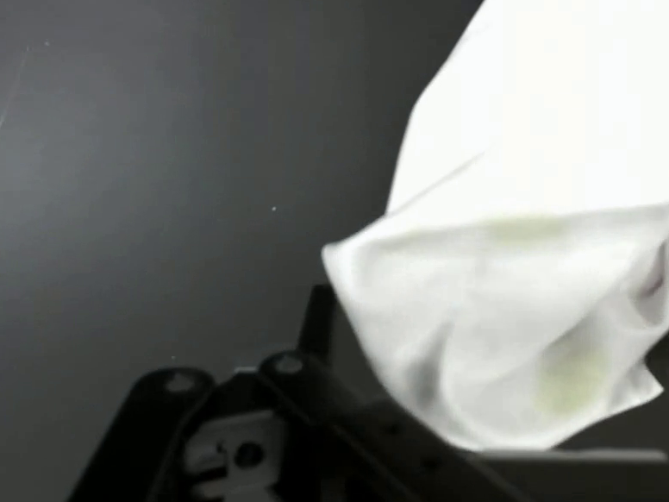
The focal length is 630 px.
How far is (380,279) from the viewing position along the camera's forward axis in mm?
137

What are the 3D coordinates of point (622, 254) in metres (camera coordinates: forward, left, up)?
(0.141, -0.066, -0.001)

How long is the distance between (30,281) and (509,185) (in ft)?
0.597

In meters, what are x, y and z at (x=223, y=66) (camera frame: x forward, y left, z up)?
(0.202, 0.035, 0.058)

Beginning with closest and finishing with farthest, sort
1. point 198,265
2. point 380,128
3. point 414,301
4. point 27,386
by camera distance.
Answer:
point 414,301 → point 380,128 → point 198,265 → point 27,386

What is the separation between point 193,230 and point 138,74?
0.176ft

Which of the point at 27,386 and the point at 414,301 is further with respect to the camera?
the point at 27,386

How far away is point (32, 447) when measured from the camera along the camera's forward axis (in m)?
0.265

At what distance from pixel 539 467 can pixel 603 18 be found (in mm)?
114

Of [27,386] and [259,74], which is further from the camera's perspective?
[27,386]

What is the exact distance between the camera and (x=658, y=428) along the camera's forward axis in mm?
217

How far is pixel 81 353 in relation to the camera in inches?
9.70

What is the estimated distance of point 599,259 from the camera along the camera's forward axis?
5.54 inches

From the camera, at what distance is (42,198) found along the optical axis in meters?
0.228

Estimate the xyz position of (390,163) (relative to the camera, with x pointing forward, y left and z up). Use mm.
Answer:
(203, -18, 28)

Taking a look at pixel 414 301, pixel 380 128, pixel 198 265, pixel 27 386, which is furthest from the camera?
pixel 27 386

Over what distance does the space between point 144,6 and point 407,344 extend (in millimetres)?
137

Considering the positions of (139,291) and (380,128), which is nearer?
(380,128)

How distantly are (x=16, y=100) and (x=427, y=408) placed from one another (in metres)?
0.170

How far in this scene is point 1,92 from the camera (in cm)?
21.8

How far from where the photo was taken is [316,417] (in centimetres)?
9.9

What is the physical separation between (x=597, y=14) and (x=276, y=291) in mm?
134

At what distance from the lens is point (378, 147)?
202 millimetres
